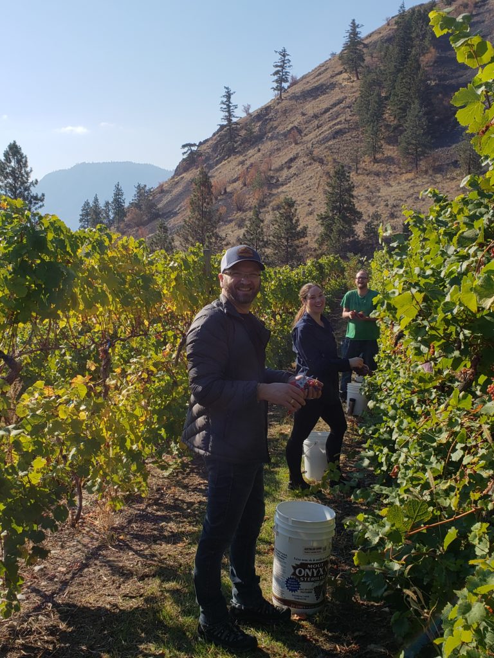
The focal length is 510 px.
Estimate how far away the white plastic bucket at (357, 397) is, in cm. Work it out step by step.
Edge pixels: (357, 382), (355, 416)
Actual size ≈ 40.7 cm
Size in pixels = √((357 - 355)² + (416 - 382)²) = 34 px
Depth = focal length × actual size / size in pixels = 510 × 40.7 / 34 = 610.5 cm
